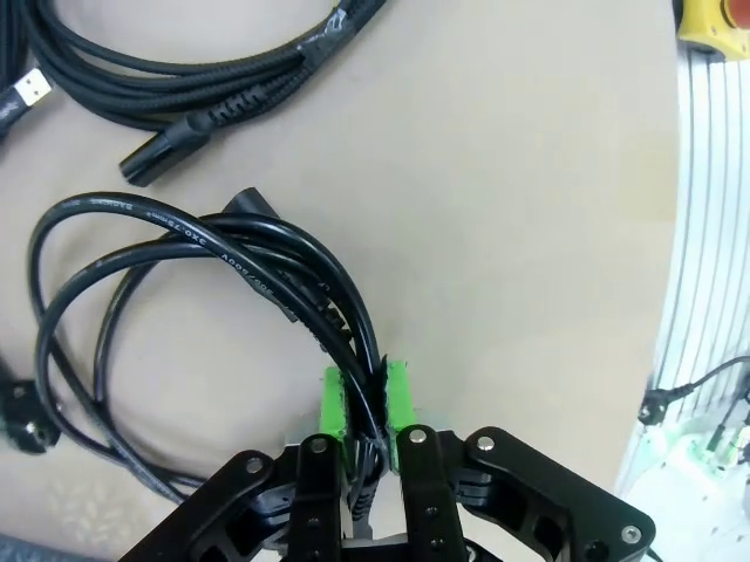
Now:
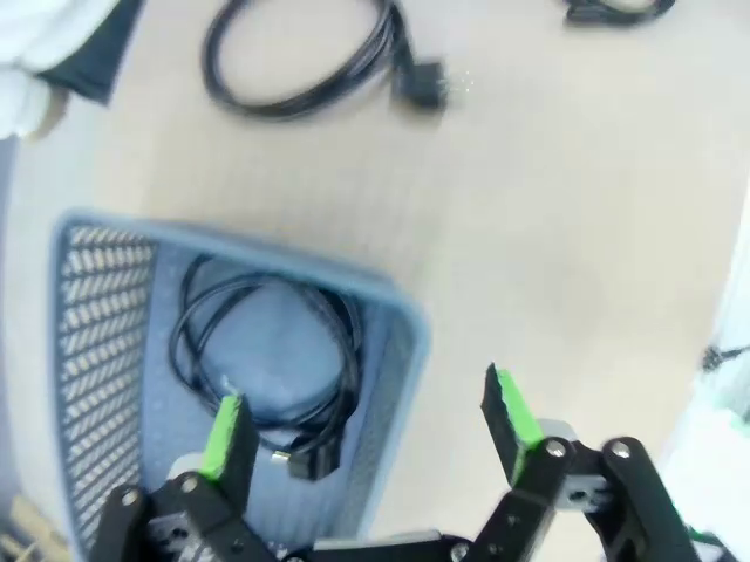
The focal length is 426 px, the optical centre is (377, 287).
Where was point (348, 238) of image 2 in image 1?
[86, 544]
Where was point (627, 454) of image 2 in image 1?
on the gripper
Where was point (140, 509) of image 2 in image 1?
on the gripper
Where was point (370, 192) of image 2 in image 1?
[71, 508]
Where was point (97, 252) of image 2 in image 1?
out of view
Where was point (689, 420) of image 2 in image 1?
[635, 465]
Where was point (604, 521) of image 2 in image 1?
on the gripper
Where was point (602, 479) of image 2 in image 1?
on the gripper
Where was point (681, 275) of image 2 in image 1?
hidden
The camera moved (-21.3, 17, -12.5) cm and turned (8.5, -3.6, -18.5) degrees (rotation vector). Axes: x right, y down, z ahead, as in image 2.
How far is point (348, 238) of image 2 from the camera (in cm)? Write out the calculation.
Match in image 1: (86, 544)
Lens distortion: too large to triangulate
Depth ~ 31.6 cm
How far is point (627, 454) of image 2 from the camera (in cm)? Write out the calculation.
Match in image 1: it moves with the camera, so can't triangulate
Depth ~ 8.8 cm
